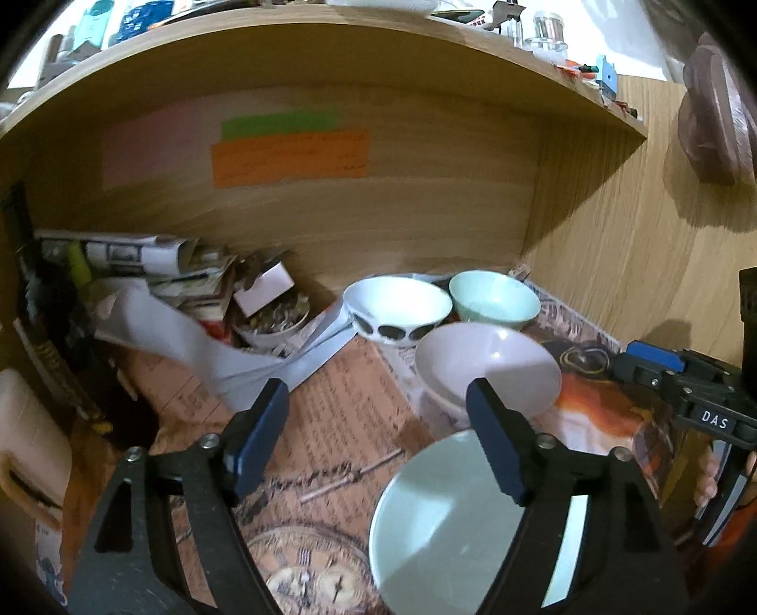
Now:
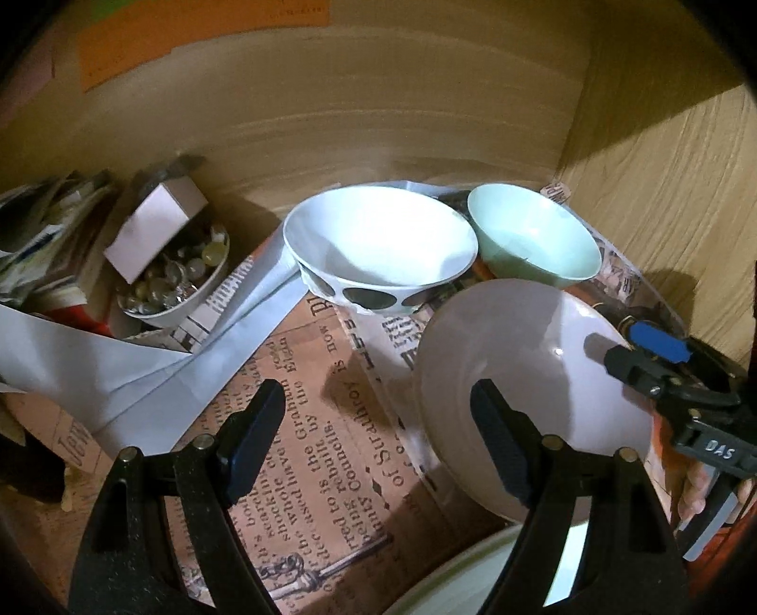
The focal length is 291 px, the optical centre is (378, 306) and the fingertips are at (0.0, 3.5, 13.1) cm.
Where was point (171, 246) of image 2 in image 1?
[276, 300]
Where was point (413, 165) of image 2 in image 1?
[418, 263]
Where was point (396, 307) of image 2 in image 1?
[405, 340]
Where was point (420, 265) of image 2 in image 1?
[419, 316]
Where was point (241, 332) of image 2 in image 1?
[317, 352]
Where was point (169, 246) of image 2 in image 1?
[276, 299]
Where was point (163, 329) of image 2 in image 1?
[266, 346]
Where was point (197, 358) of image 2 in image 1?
[288, 364]
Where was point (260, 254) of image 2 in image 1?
[329, 311]
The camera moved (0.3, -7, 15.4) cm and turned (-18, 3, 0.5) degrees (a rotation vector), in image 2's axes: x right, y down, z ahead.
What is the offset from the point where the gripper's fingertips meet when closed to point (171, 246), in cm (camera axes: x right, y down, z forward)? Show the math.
Same point in image 1: (276, 300)
Lens distortion: too large to triangulate
Depth ≈ 16.5 cm
Right of the camera ≈ -14.7 cm
Down from the camera ≈ -4.3 cm
Offset = (right, down, depth) − fingertips = (-14.7, -4.3, 16.5) − (0.0, 3.5, 13.1) = (-14.7, -7.8, 3.4) cm
Between the fingers? no
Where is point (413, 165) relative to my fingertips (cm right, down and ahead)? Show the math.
Same point in image 1: (418, 263)
Lens distortion: small
Corrected for the turn = (418, 263) rotated by (18, -3, -0.5) degrees = (405, 162)
Shift in x = 405 − 413 = -8 px, too small to triangulate
Depth ≈ 25.9 cm
Right of the camera ≈ 3.5 cm
Down from the camera ≈ -13.7 cm
Offset = (right, down, depth) − fingertips = (3.5, -13.7, 25.9) − (0.0, 3.5, 13.1) = (3.5, -17.2, 12.8) cm
Between the fingers? no
